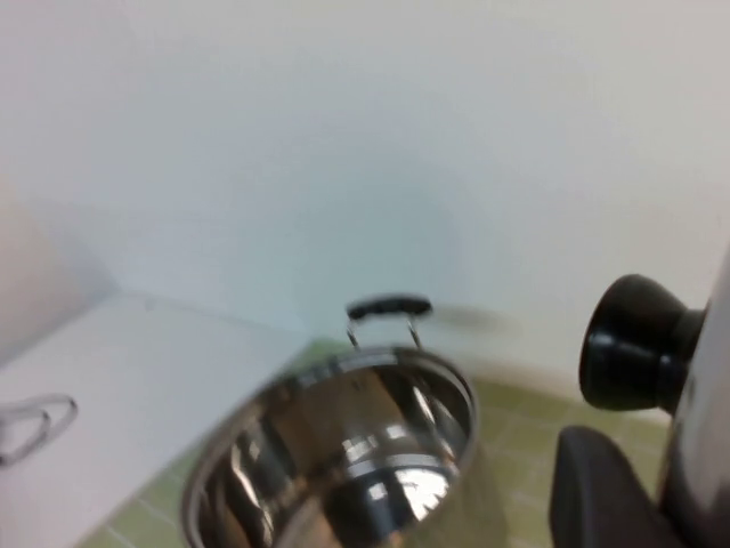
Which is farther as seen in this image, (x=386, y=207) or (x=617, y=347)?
(x=386, y=207)

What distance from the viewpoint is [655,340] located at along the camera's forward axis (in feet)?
0.549

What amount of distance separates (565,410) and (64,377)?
0.744 metres

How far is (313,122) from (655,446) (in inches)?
16.51

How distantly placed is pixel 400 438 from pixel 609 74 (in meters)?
0.349

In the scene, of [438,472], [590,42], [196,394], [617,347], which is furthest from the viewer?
[196,394]

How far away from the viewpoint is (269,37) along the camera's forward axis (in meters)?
0.637

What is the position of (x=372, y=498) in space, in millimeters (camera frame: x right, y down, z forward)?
(8, 183, 607)

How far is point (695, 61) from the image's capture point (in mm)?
423

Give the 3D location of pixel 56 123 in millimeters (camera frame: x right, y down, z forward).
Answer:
(-434, -234, 988)

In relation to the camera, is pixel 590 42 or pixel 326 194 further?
pixel 326 194

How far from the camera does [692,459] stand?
10.6 cm

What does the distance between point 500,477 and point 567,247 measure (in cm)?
20.7

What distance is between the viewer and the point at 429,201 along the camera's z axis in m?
0.636

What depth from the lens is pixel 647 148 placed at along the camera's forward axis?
18.54 inches

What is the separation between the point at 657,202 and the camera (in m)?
0.491

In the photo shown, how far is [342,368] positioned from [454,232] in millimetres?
163

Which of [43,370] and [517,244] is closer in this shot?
[517,244]

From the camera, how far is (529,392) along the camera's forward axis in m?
0.684

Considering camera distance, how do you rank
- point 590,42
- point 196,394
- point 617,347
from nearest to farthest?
point 617,347, point 590,42, point 196,394

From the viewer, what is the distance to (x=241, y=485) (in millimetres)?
572

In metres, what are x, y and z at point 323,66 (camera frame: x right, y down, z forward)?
(-0.035, -0.198, 0.619)

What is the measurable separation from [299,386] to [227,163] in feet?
1.029
